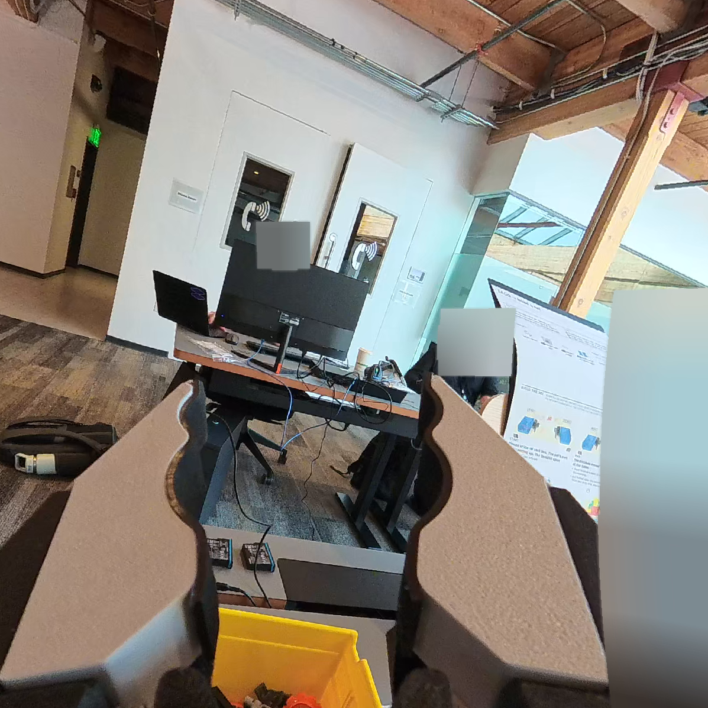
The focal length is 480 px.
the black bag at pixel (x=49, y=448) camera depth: 6.3 ft
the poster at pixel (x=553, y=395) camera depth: 2.4 ft
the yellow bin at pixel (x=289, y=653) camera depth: 1.4 ft
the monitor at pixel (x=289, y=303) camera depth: 6.1 ft
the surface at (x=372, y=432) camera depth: 14.1 ft
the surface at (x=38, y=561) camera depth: 0.2 ft
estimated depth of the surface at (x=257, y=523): 6.9 ft
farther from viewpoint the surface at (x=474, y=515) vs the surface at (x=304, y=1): The surface at (x=304, y=1)
